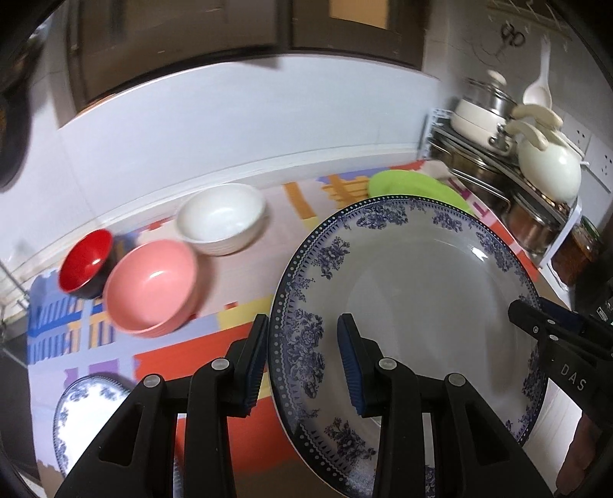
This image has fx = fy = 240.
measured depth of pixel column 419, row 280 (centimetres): 15.1
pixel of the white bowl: column 222, row 217
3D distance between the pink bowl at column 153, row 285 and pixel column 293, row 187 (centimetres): 27.2
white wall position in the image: column 230, row 126
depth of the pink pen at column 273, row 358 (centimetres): Not in frame
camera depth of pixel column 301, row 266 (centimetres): 13.1
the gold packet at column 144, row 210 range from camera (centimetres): Gold packet not visible
